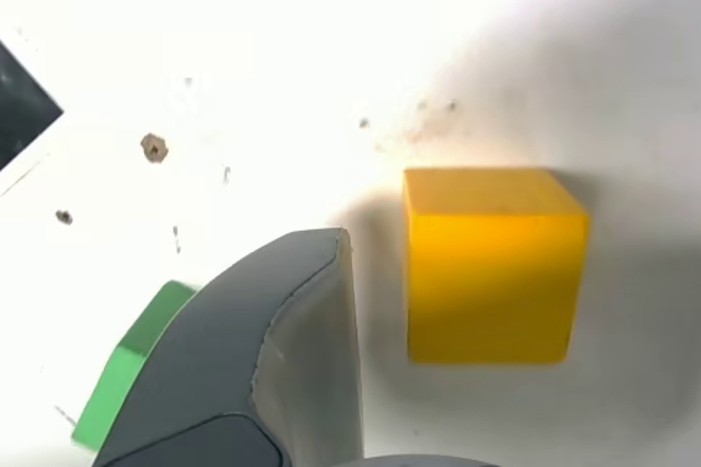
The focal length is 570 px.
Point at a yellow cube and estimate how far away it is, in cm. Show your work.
Position in the image: (496, 238)
Edge pixels: (406, 265), (582, 265)
Apparent size = 582 − 406 = 176 px
True size ≈ 3.9 cm
Depth = focal length × true size / apparent size = 570 × 3.9 / 176 = 12.6 cm
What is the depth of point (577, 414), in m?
0.19
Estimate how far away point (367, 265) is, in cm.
17.4
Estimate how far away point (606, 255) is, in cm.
16.7
